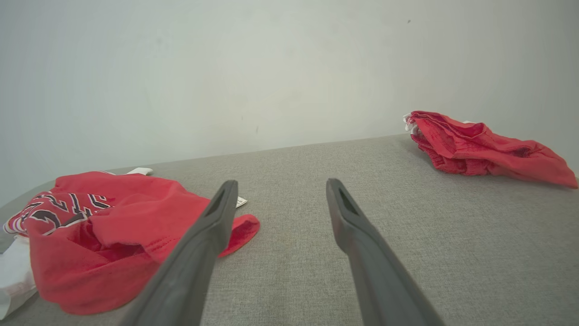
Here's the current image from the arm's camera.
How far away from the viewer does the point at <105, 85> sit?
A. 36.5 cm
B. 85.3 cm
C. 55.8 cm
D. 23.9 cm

C.

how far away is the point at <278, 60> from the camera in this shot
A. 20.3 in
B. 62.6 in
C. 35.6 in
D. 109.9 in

A.

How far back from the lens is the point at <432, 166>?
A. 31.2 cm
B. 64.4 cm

A.

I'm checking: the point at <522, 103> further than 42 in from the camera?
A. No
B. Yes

A.

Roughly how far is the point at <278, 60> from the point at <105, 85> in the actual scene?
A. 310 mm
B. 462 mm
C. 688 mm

B.

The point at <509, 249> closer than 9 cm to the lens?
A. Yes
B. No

B.

